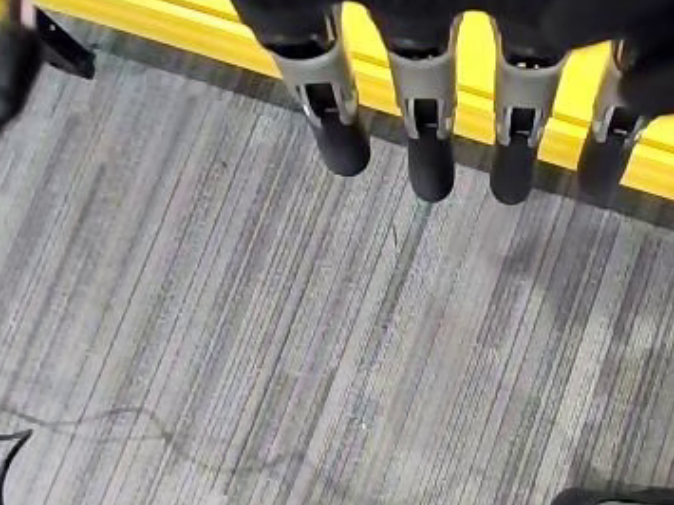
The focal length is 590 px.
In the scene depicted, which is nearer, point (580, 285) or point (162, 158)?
point (580, 285)

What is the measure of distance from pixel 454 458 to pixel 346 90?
20.53 inches

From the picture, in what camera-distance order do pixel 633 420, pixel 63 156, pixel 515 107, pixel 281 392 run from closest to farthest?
pixel 515 107 → pixel 633 420 → pixel 281 392 → pixel 63 156

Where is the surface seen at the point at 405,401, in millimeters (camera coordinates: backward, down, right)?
(-616, 159, 71)

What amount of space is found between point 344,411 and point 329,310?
0.366 ft

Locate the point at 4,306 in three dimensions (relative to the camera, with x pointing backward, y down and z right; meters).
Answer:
(-0.764, 0.068, -0.374)

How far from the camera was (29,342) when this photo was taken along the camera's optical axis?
74.5 cm

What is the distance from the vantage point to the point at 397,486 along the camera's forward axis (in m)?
0.596

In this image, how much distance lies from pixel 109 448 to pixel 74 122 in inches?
15.07

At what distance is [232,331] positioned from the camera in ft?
2.248

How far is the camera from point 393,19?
90 mm

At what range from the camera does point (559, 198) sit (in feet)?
2.023

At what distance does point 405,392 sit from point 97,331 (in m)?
0.357

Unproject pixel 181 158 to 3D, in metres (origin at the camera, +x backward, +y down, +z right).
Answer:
(-0.746, -0.103, -0.172)

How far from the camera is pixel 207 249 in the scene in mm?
713

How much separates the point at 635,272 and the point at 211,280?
462 millimetres

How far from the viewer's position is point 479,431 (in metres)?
0.587

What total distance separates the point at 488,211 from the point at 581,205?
0.325 feet

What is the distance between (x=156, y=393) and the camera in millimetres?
690

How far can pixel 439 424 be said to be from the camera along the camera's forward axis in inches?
23.63

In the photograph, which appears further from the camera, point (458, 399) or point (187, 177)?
point (187, 177)

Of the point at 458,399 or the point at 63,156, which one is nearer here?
the point at 458,399

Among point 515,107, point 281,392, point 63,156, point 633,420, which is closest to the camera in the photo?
point 515,107
